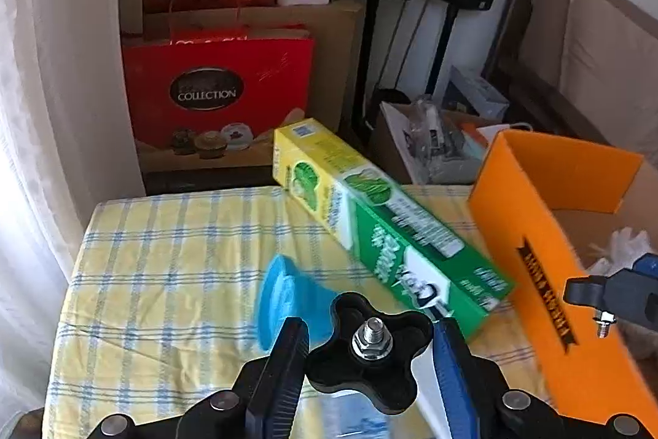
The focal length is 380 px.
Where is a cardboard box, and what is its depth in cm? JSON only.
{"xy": [438, 276], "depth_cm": 24.4}
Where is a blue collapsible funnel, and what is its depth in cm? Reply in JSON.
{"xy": [287, 293], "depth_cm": 21.7}
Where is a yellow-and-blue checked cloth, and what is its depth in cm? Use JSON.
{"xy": [155, 329], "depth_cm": 23.2}
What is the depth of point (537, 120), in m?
0.824
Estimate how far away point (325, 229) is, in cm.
32.7
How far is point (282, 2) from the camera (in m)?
0.573
